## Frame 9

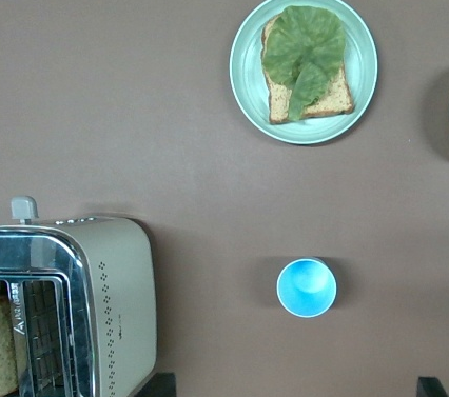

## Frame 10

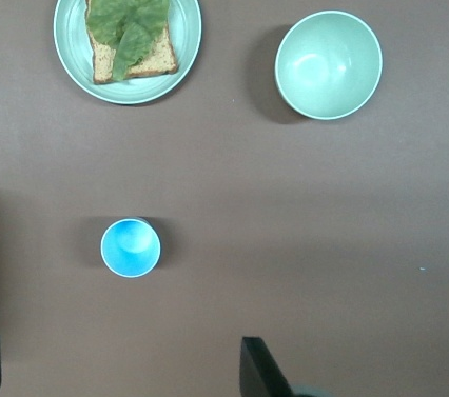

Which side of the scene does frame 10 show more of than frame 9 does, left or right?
right

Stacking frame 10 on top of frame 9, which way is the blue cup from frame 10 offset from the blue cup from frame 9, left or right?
left

